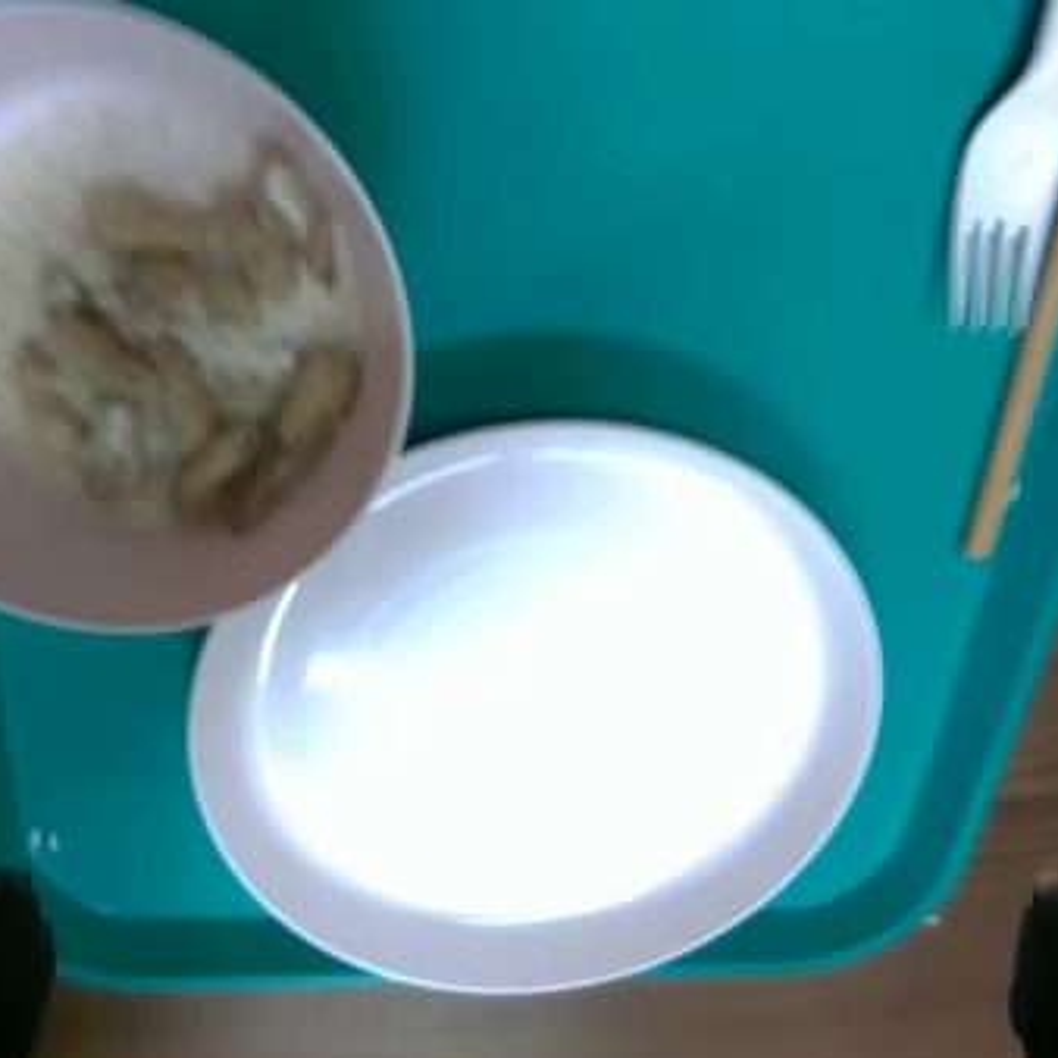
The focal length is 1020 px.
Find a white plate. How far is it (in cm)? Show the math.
Location: (539, 677)
Edge pixels: (300, 938), (786, 495)
Apparent size = √((786 - 300)² + (938 - 495)²) = 658 px
Actual size ≈ 18.6 cm
Distance from the camera = focal length · actual size / apparent size = 1020 · 18.6 / 658 = 28.8 cm
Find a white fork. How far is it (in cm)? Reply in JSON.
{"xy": [1018, 173], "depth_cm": 23.5}
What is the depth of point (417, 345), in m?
0.243
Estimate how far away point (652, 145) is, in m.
0.228
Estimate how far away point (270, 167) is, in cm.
20.9
